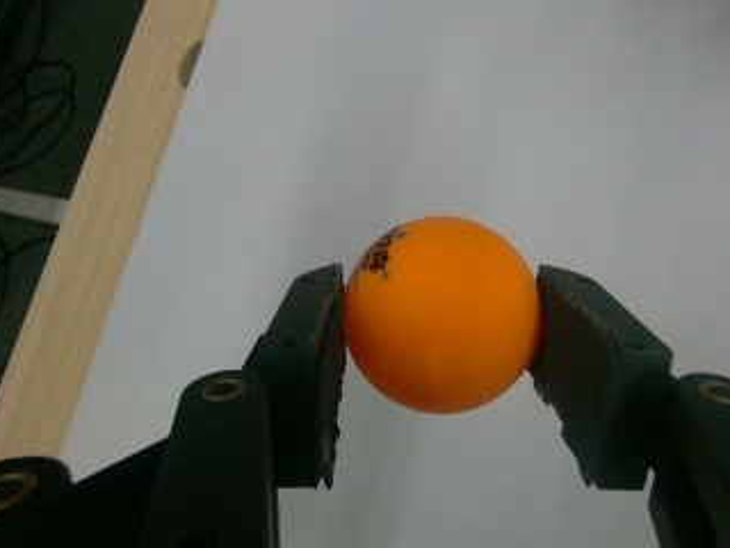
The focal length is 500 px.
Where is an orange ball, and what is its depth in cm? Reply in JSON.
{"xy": [441, 311], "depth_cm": 7.8}
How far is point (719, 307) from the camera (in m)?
0.246
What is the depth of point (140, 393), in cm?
32.0
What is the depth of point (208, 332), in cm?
31.8
